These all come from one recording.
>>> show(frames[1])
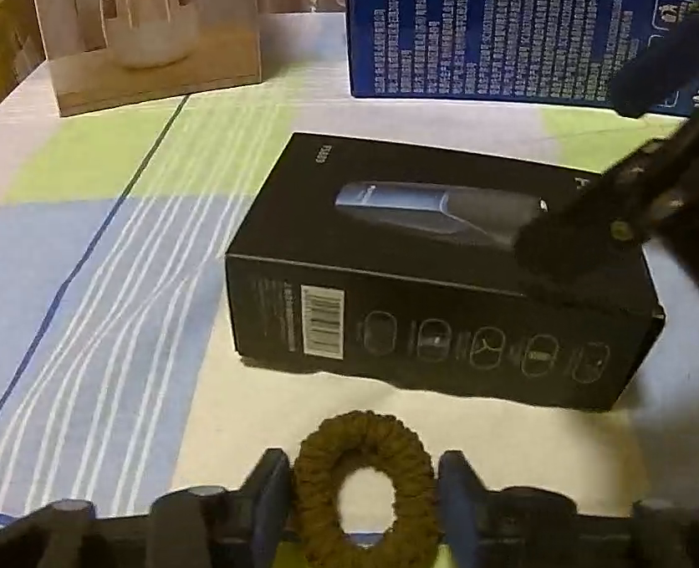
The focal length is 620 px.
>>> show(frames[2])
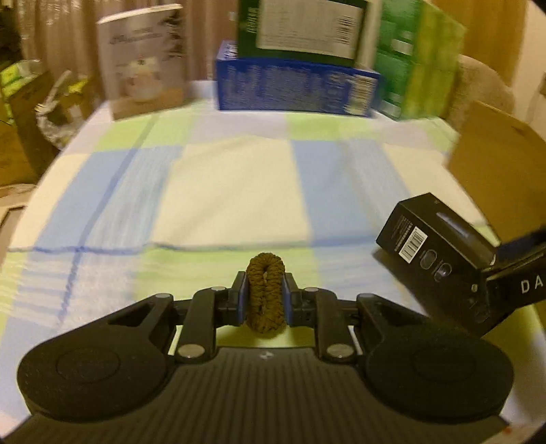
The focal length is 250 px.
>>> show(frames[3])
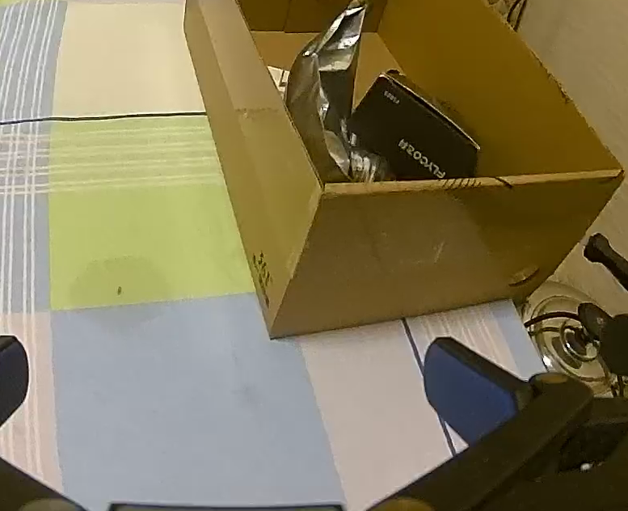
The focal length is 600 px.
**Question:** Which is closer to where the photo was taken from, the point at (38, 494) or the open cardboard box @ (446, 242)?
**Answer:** The point at (38, 494)

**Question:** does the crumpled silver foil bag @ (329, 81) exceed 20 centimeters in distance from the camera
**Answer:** Yes

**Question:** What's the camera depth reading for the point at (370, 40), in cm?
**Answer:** 59.8 centimeters

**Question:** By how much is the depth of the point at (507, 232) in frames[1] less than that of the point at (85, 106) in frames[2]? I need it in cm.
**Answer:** 49.1 centimeters

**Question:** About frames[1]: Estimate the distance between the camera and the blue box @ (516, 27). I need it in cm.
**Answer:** 32.8 centimeters

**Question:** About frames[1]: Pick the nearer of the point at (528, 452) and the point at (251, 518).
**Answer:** The point at (251, 518)

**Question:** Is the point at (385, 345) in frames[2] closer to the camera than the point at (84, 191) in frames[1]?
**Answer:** Yes

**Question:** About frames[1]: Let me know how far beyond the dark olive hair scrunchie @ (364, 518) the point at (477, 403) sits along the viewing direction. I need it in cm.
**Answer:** 3.1 centimeters

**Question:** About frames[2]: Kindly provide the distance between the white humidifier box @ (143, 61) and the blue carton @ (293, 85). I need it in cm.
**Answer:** 24.5 centimeters

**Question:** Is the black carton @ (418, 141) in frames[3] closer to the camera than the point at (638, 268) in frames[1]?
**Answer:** No

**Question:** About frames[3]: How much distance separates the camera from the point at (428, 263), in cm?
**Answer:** 34.4 centimeters

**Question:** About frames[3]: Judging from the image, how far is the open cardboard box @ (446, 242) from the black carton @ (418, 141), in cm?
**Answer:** 7.6 centimeters

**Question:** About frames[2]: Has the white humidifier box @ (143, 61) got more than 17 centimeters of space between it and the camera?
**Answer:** Yes

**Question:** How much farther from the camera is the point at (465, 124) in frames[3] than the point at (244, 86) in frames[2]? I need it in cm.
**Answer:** 13.2 centimeters

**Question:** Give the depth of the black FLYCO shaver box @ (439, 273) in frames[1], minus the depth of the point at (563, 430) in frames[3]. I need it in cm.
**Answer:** 9.1 centimeters

